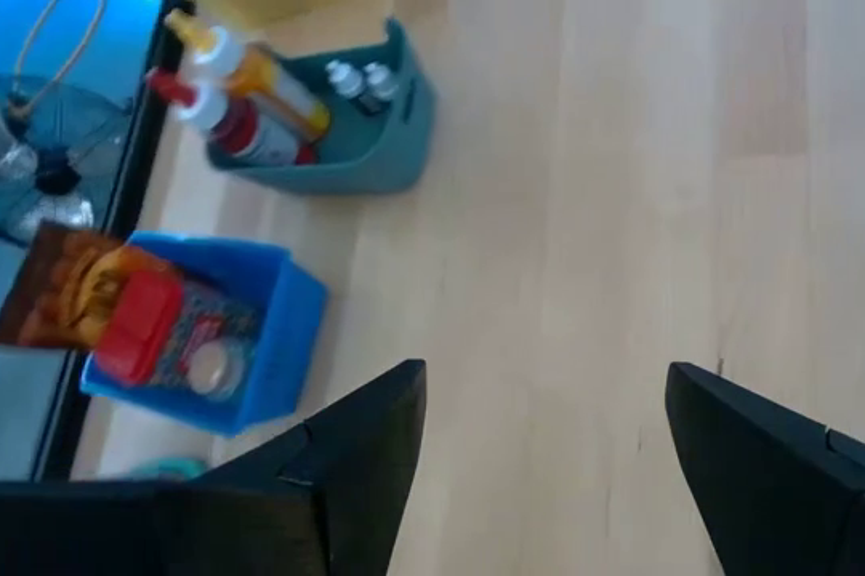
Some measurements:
(1) Is the brown taco packet at (80,263) in the direction the gripper goes when it moves left in the camera image?
Solution: yes
(2) If the gripper moved sideways into the brown taco packet at (80,263), which side of the gripper, left or right, would lead into the contact, as the camera sees it?
Solution: left
